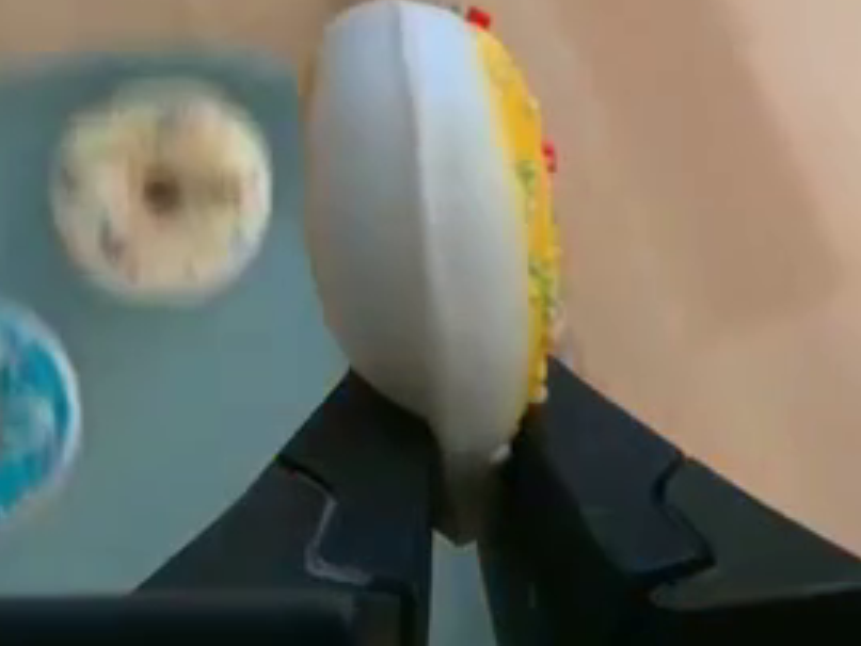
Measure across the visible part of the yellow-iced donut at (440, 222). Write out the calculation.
Real span ≈ 2.1 cm
Edge pixels: (315, 268), (558, 268)
Apparent span = 558 - 315 = 243 px
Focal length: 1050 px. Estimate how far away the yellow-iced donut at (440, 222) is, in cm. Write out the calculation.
Depth = focal length * real span / apparent span = 1050 * 2.1 / 243 = 9.1 cm
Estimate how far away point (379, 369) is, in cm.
8.6
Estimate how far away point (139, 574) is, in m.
0.228
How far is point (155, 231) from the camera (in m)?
0.231
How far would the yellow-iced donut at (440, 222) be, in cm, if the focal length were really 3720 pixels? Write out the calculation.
Depth = focal length * real span / apparent span = 3720 * 2.1 / 243 = 32.1 cm
